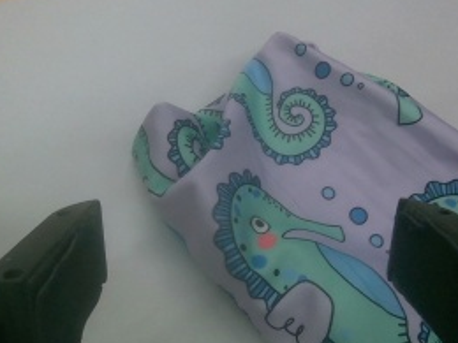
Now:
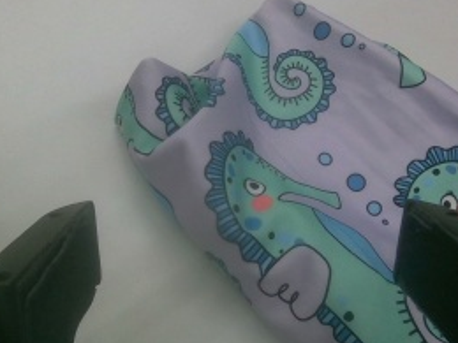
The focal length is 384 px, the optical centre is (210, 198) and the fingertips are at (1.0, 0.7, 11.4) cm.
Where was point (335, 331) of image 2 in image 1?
out of view
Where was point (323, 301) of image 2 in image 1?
[327, 335]
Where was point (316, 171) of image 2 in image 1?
[320, 206]
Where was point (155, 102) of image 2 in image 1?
[168, 145]
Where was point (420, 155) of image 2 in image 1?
[419, 189]
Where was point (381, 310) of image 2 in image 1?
out of view
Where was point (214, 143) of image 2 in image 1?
[221, 185]
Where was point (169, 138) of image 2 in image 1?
[181, 179]
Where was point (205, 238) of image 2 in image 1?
[216, 273]
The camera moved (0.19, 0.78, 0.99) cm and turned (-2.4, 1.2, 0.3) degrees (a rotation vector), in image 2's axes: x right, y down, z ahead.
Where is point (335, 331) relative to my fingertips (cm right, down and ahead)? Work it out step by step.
Match in image 1: out of view, so can't triangulate
Estimated depth ~ 13.4 cm
Right of the camera = (x - centre x) * depth / focal length = (335 - 210) * 13.4 / 384 = 4.4 cm
Down from the camera = (y - centre y) * depth / focal length = (331 - 198) * 13.4 / 384 = 4.6 cm
From the fingertips = (right, down, depth) - fingertips = (4.4, 4.6, 13.4) - (1.0, 0.7, 11.4) = (3.4, 3.9, 2.0) cm
If I closed now, would that point be between the fingertips? no
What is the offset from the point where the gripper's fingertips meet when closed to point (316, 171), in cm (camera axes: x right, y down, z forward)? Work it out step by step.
Match in image 1: (320, 206)
Lens distortion: small
Corrected for the turn = (320, 206) rotated by (2.4, -1.2, -0.3) degrees = (311, 189)
Parallax in y = 189 - 171 = 18 px
Pixels from centre = 189 - 198 = -9 px
Depth = (focal length * move down - pixels from centre * move ahead) / parallax = (384 * 0.78 - (-9) * 0.99) / 18 = (299.52 - (-8.91)) / 18 = 308.43 / 18 = 17.1 cm
Right of the camera = (x - centre x) * depth / focal length = (316 - 210) * 17.1 / 384 = 4.7 cm
Down from the camera = (y - centre y) * depth / focal length = (171 - 198) * 17.1 / 384 = -1.2 cm
From the fingertips = (right, down, depth) - fingertips = (4.7, -1.2, 17.1) - (1.0, 0.7, 11.4) = (3.7, -1.9, 5.7) cm
If I closed now, would that point be between the fingertips? no
